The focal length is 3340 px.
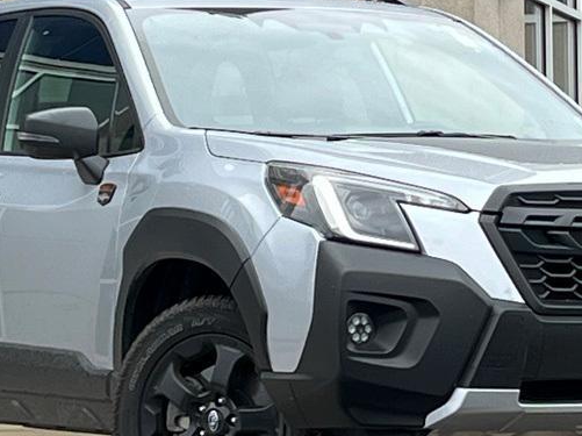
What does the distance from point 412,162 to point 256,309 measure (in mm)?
671

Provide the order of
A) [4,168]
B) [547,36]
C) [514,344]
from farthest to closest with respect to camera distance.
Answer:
[547,36], [4,168], [514,344]

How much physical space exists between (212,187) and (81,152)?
94 centimetres

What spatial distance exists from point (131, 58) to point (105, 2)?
1.87 ft

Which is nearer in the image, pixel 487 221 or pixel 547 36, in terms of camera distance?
pixel 487 221

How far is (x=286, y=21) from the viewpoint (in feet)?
40.3

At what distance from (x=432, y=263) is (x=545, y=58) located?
1483 centimetres

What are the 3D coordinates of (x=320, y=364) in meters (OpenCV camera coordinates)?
(0.09, 0.44, 9.98)

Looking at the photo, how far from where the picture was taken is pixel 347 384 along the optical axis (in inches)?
391

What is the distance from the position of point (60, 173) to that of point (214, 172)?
4.21 feet

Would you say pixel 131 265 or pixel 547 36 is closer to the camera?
pixel 131 265

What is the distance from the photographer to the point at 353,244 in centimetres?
998

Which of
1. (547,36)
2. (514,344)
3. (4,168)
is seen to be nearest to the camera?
(514,344)

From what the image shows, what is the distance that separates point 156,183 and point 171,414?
807 mm

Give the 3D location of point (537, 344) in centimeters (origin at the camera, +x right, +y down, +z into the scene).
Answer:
(73, 38, 994)

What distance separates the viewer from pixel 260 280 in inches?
402

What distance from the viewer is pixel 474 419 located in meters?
9.92

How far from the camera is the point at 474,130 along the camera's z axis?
11805 millimetres

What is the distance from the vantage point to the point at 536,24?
958 inches

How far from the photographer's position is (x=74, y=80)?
12.2 m

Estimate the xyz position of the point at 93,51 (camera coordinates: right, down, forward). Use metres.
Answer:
(-0.71, -0.60, 12.08)

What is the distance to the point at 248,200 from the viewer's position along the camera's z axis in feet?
34.0

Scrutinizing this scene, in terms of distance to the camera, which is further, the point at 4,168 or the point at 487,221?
the point at 4,168
